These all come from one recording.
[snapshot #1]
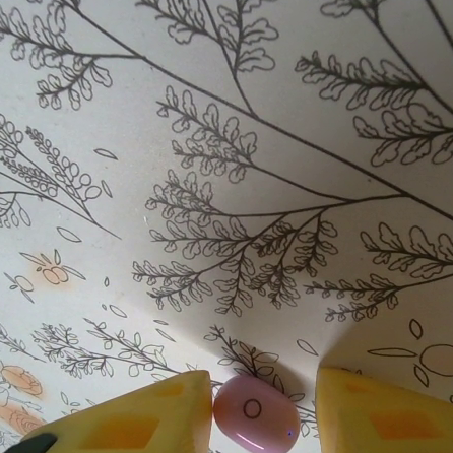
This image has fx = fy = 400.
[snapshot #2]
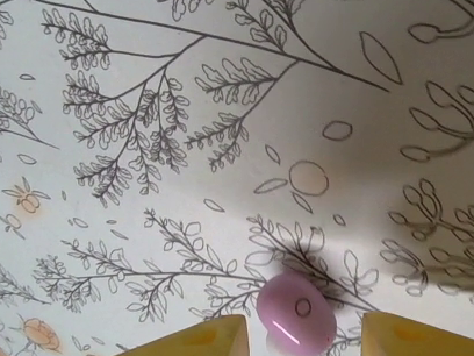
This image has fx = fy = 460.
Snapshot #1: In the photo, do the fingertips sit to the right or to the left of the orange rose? right
